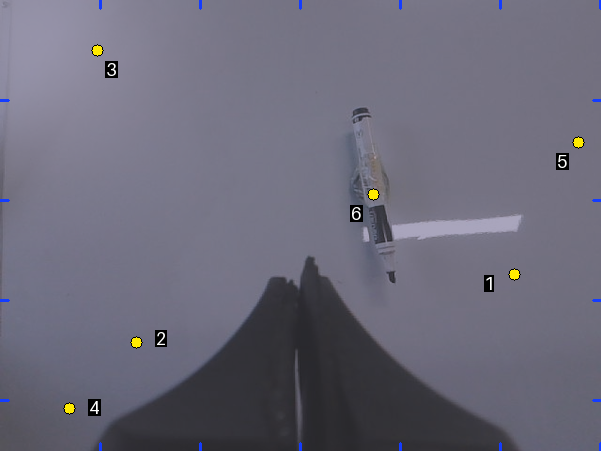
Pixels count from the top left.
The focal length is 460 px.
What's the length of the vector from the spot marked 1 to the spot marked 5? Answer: Approximately 118 mm.
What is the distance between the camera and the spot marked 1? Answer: Approximately 353 mm.
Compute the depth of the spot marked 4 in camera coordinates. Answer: Approximately 356 mm.
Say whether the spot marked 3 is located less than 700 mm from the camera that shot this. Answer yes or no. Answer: Yes.
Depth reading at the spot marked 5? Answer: Approximately 366 mm.
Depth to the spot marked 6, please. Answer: Approximately 347 mm.
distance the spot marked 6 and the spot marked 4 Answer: Approximately 285 mm.
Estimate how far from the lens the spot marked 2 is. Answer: Approximately 361 mm.
